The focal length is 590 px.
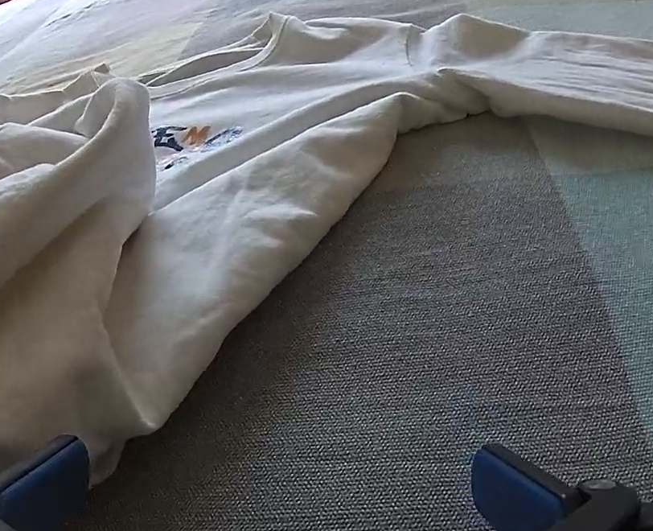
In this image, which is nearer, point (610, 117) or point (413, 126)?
point (610, 117)

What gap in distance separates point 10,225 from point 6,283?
0.017 m

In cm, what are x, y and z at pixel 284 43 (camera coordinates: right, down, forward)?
(-2.9, -16.5, 42.4)

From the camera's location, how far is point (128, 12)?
0.700 m

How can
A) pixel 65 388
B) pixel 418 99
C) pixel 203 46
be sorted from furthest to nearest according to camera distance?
pixel 203 46 > pixel 418 99 > pixel 65 388

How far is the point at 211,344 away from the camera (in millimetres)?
201

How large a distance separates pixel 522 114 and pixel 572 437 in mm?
186

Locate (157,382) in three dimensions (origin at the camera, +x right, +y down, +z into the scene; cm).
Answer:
(-5.4, 3.7, 18.4)

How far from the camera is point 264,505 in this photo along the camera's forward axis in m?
0.169

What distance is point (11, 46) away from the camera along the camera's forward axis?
2.553ft

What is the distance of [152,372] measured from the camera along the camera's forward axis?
18.4cm

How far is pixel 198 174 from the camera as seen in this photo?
0.301 m

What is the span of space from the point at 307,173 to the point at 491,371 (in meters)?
0.120

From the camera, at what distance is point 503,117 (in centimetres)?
30.1

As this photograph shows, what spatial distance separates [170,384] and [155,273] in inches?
2.07

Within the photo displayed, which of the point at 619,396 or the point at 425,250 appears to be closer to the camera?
the point at 619,396

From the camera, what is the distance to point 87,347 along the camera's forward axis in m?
0.151
